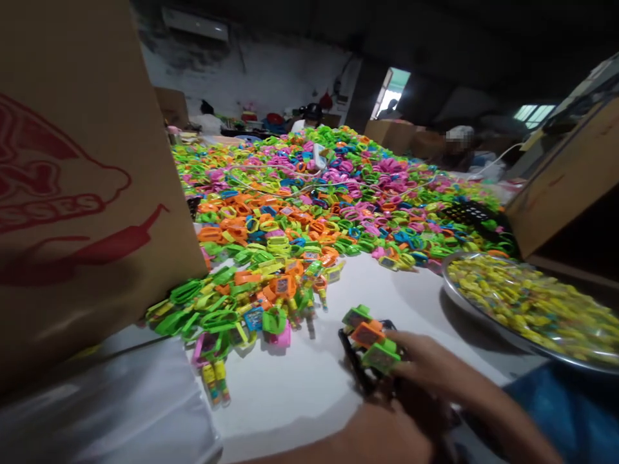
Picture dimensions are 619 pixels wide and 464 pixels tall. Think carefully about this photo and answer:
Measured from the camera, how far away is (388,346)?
27.2 cm

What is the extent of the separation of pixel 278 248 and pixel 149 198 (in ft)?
1.098

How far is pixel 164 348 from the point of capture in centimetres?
32.3

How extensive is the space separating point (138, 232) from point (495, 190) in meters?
1.599

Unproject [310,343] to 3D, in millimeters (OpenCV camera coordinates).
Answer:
(1, 273, 370)

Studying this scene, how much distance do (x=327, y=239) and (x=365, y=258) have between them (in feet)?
0.477

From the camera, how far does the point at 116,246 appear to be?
271 millimetres

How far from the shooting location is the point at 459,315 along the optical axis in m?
0.478

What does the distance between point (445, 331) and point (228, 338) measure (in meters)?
0.449

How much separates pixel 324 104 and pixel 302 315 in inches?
294.93

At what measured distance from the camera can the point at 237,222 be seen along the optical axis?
0.628 metres

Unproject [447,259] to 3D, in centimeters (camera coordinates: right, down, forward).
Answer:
(38.3, 10.4, 56.4)

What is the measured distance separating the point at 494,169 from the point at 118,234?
3.938m

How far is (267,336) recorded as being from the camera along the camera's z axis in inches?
14.29

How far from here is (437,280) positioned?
587mm

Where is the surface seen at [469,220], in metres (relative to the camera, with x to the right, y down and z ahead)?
(0.659, -0.061, 0.839)

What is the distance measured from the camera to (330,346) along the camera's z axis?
1.215 ft

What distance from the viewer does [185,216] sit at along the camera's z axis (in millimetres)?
327
